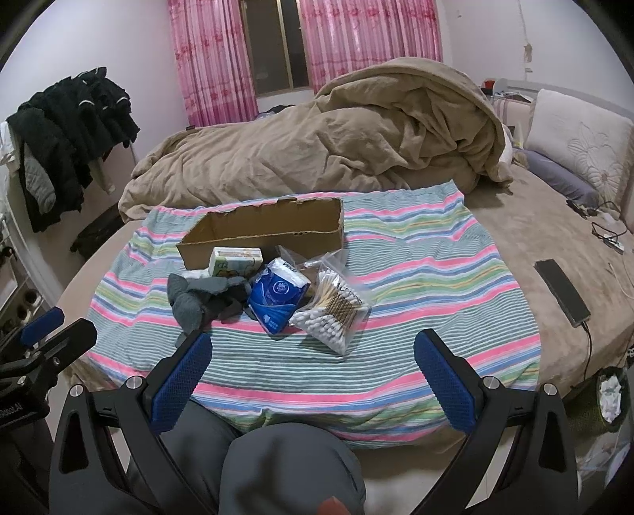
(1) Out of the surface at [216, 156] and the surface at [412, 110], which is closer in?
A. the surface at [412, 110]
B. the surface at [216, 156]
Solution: A
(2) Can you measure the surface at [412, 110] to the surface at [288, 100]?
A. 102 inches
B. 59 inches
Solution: A
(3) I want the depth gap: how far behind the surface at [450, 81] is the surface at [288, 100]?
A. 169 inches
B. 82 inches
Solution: B
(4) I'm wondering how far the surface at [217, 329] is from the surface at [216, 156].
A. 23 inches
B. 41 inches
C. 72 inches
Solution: A
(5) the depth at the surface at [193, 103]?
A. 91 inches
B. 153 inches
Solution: A
